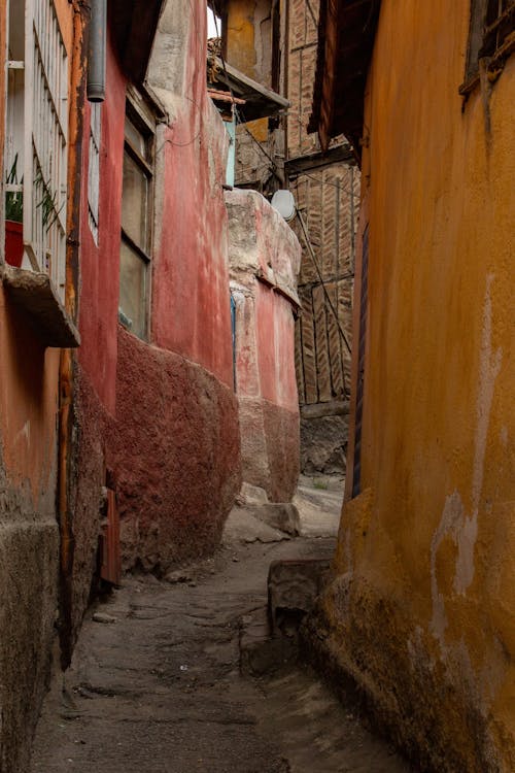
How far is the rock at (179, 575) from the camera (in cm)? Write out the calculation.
Endpoints: (163, 578), (191, 575)
True size ~ 22.3 cm
Size in pixels = sqrt((191 - 163)**2 + (578 - 575)**2) = 28 px
Focal length ~ 960 px
Depth = focal length * true size / size in pixels = 960 * 22.3 / 28 = 764.6 cm
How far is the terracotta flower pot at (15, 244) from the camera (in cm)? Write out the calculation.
Endpoints: (14, 221), (14, 267)
True size ~ 16.1 cm
Size in pixels = 267 - 221 = 46 px
Depth = focal length * true size / size in pixels = 960 * 16.1 / 46 = 336.0 cm
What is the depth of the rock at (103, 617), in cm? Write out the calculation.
Endpoints: (92, 616), (116, 620)
True size ~ 14.7 cm
Size in pixels = sqrt((116 - 92)**2 + (620 - 616)**2) = 24 px
Depth = focal length * true size / size in pixels = 960 * 14.7 / 24 = 588.0 cm
